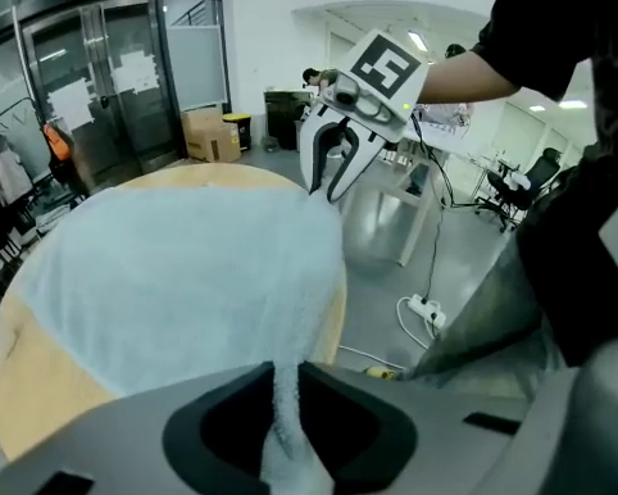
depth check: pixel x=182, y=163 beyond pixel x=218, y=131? Yes.
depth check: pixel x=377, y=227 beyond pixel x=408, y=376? Yes.
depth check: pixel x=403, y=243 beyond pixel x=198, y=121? No.
